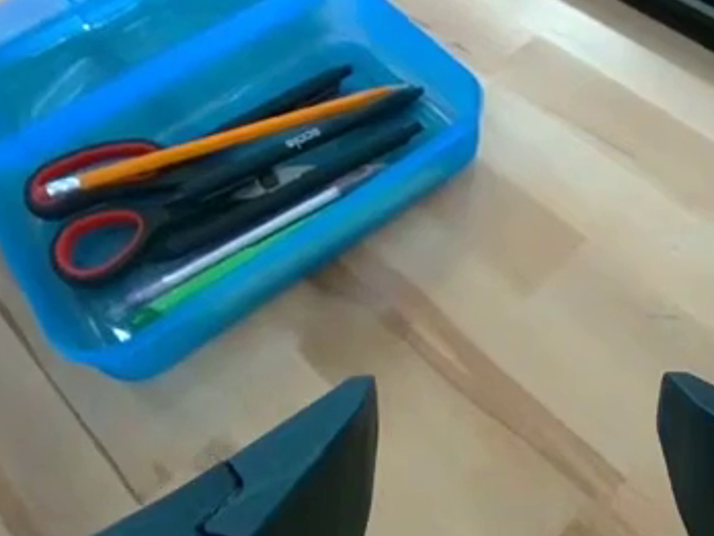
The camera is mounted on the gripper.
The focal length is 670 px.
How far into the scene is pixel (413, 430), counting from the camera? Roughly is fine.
Maybe 27 cm.

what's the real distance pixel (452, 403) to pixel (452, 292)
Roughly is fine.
Straight line: 5 cm.

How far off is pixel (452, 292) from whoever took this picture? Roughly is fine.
30 cm or so.

